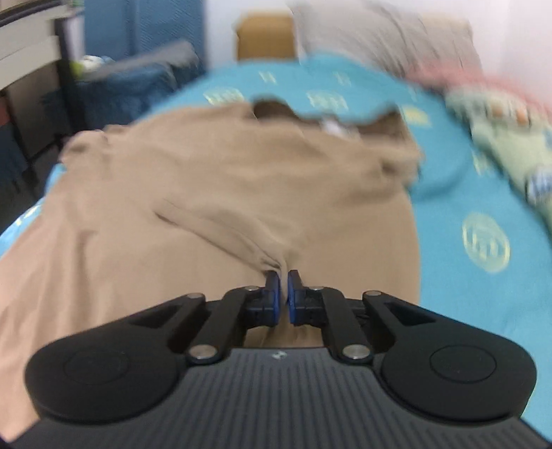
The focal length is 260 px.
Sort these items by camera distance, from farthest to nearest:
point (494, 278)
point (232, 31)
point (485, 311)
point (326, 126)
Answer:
point (232, 31), point (326, 126), point (494, 278), point (485, 311)

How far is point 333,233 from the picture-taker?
0.636 feet

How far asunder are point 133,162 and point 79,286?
0.178 metres

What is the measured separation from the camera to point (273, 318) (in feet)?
0.306

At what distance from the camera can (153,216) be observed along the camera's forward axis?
0.693 ft

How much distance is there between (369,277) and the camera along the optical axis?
172 millimetres

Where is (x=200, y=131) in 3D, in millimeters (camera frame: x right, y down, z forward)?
(-100, -122, 320)

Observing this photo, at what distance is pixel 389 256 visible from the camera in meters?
0.184

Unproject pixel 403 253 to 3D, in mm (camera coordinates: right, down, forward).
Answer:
(99, 23, 187)

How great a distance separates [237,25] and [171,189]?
0.893m

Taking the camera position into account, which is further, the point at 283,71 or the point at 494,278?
the point at 283,71

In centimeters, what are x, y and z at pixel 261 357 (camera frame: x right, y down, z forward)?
(-0.4, 3.1, 5.6)

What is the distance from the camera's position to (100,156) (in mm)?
278

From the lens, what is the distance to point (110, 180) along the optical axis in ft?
0.825

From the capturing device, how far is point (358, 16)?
600 mm

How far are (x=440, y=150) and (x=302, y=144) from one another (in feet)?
0.867

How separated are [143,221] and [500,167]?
528 mm

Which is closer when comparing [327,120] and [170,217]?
[170,217]

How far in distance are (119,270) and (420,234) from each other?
26.9 centimetres

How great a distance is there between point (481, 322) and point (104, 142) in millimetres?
491

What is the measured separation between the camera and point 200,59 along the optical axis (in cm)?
94.9

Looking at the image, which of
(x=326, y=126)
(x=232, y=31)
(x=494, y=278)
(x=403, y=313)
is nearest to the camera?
(x=403, y=313)
